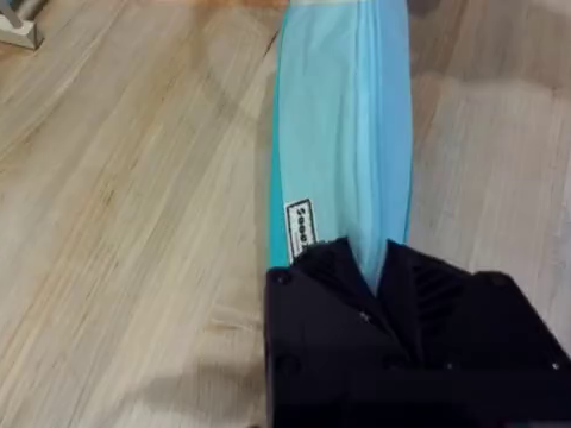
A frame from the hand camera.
**Question:** Camera-to-surface at (x=252, y=390) range, in centimeters?
**Answer:** Roughly 24.6 centimetres

**Question:** what's the real distance the surface at (x=75, y=220) to the surface at (x=63, y=186)
(in centimeters)
**Answer:** Roughly 3.0 centimetres

**Question:** How far off is the surface at (x=95, y=369) from the surface at (x=252, y=390), in centimeters?
**Answer:** Roughly 9.5 centimetres

**Question:** Quick one: depth of the surface at (x=489, y=213), in centimeters?
**Answer:** Roughly 28.7 centimetres

